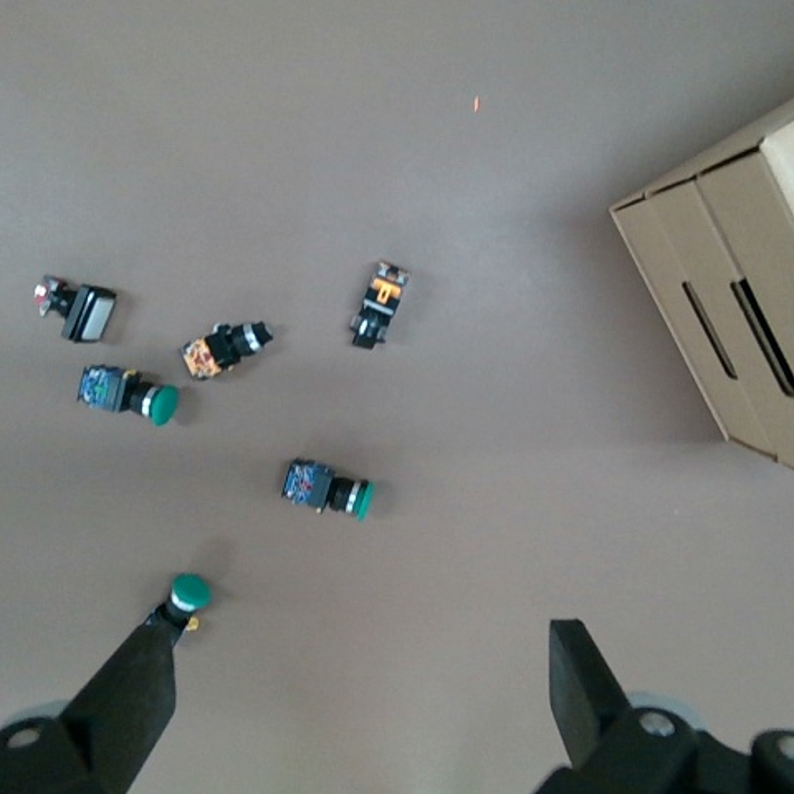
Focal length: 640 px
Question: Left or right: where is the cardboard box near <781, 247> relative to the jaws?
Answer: right

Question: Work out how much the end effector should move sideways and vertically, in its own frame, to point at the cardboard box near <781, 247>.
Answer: right by 21.6 centimeters, then up by 12.0 centimeters

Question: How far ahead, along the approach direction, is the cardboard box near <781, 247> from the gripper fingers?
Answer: about 19.1 centimeters

